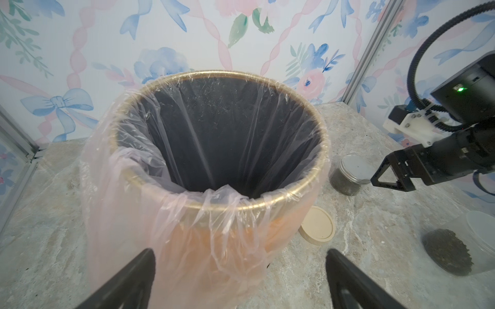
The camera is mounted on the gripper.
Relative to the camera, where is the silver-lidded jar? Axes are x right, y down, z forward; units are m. (0.265, 0.038, 0.419)
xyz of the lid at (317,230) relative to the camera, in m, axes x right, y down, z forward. (0.159, 0.147, 0.375)
